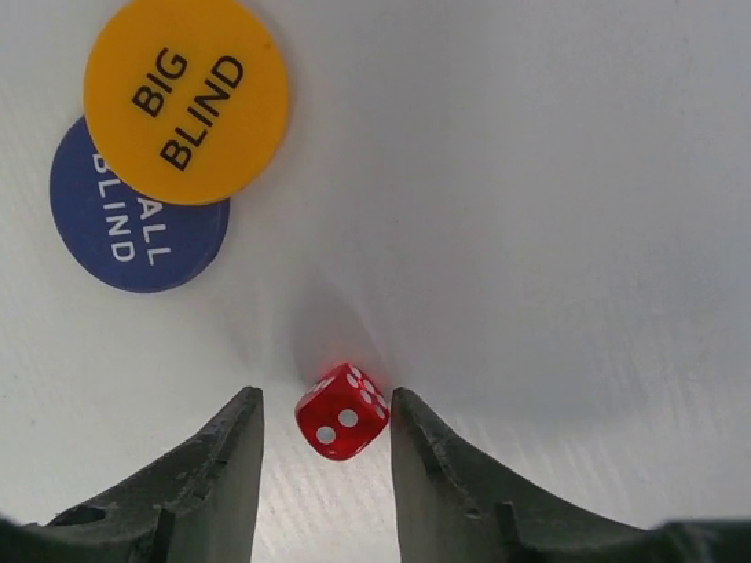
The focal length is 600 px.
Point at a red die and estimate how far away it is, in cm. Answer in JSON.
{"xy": [343, 412], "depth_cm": 13.9}
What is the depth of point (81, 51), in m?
0.145
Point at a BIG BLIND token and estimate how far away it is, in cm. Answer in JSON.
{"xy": [186, 99], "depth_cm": 13.6}
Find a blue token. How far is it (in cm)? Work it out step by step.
Position in the image: (131, 233)
Opposite edges: (49, 175), (207, 266)
Span in the image = √((207 - 49)² + (266 - 175)²) = 182 px
True span ≈ 4.8 cm
Distance = focal length × true span / span in the image = 600 × 4.8 / 182 = 15.8 cm
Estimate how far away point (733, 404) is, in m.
0.141
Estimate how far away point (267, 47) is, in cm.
13.3
